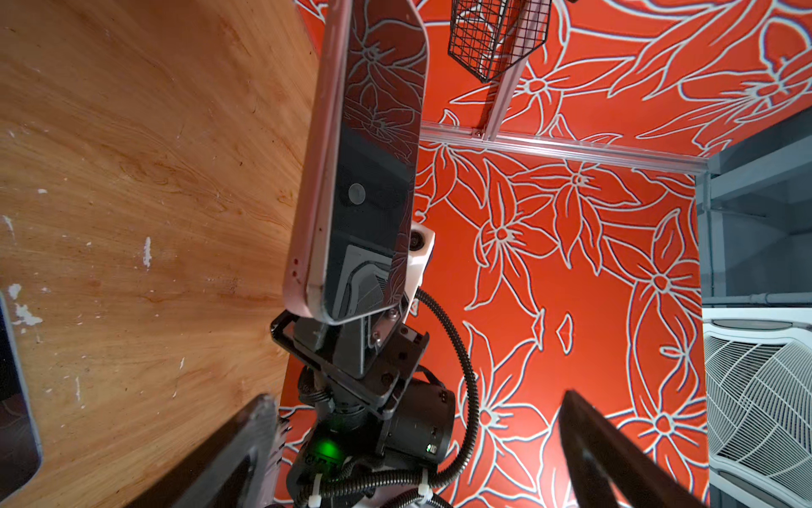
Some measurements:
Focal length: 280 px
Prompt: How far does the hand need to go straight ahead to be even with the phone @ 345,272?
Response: That'd be 3.9 cm.

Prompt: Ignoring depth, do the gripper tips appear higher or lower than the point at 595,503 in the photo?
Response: In the photo, the gripper tips appear higher than the point at 595,503.

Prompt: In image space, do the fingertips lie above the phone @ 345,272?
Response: No.

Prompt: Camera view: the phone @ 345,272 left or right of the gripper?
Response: Pretty sure it's left.

